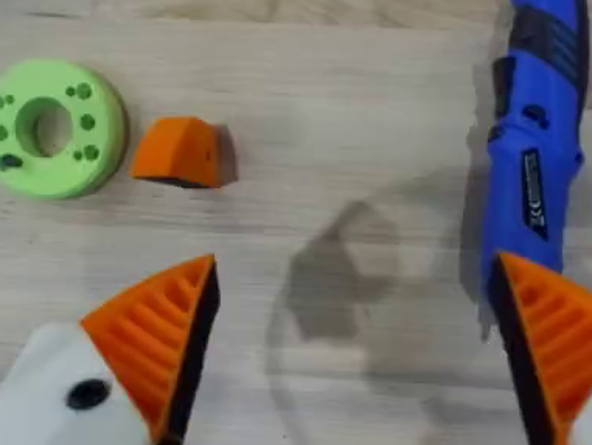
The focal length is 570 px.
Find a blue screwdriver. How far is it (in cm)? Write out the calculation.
Location: (536, 143)
Opposite edges: (489, 135), (580, 141)
Apparent size = sqrt((580 - 489)**2 + (141 - 135)**2) = 91 px
Physical size ~ 5.1 cm
Distance = focal length * physical size / apparent size = 570 * 5.1 / 91 = 31.9 cm
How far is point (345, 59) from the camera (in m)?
0.365
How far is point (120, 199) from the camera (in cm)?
37.7
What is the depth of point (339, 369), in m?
0.371
